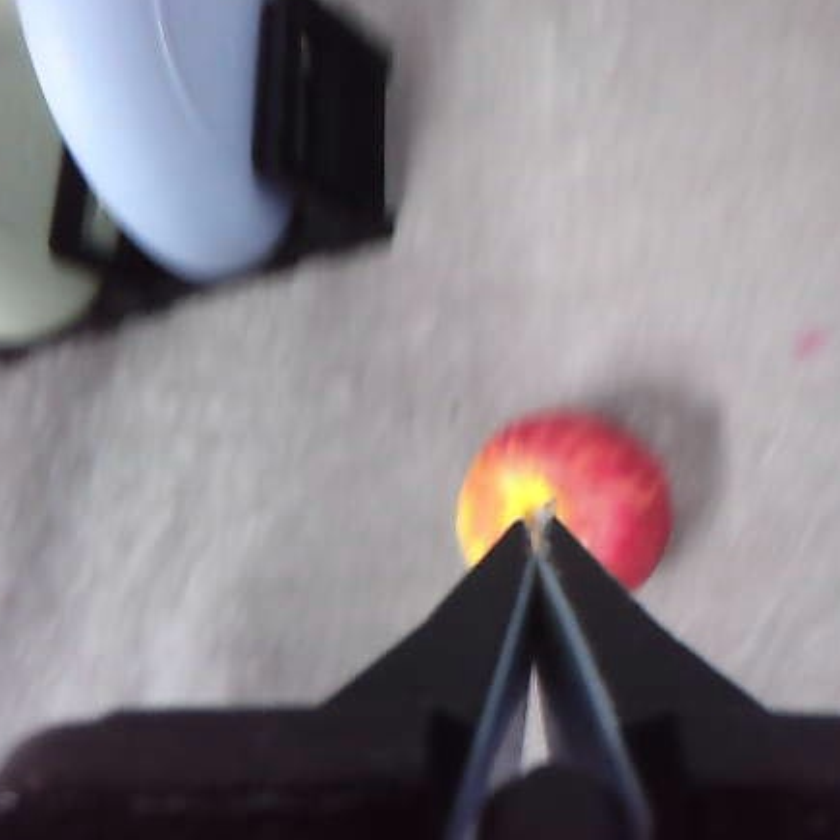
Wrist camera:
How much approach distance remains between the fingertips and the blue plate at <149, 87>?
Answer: 8.7 inches
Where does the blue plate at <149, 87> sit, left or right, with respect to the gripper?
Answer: left
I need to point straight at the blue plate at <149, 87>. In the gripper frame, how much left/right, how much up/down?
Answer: 5.6 inches to the left, then 2.1 inches up
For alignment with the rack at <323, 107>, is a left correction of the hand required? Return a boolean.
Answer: true
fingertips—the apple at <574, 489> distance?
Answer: 6.1 inches
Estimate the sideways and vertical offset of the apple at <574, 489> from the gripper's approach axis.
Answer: 0.5 inches to the right, then 2.6 inches down
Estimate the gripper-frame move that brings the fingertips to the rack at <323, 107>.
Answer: 4.1 inches to the left, then 1.6 inches up, then 12.9 inches forward
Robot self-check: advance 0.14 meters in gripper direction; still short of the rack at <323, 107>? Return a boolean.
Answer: true
